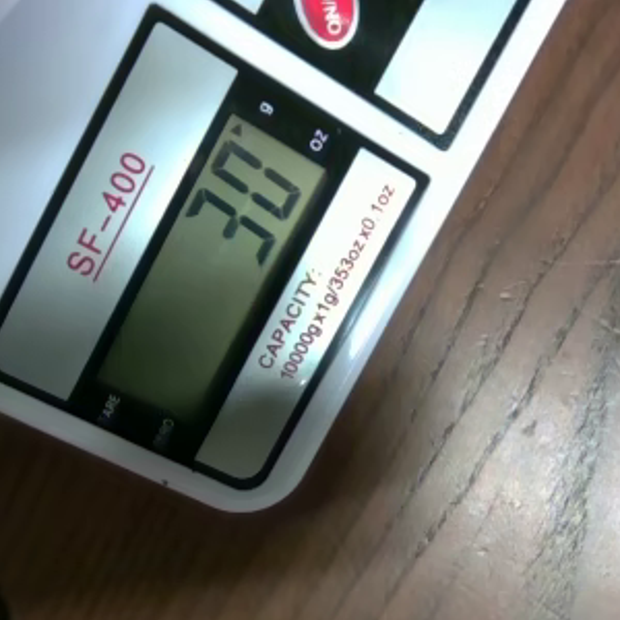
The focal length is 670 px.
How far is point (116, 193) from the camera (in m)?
0.11
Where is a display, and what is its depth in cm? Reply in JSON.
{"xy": [228, 242], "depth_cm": 12.0}
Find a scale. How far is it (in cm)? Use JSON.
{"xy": [118, 236], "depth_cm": 11.6}
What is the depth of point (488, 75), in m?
0.12
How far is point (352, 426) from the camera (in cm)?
14.5
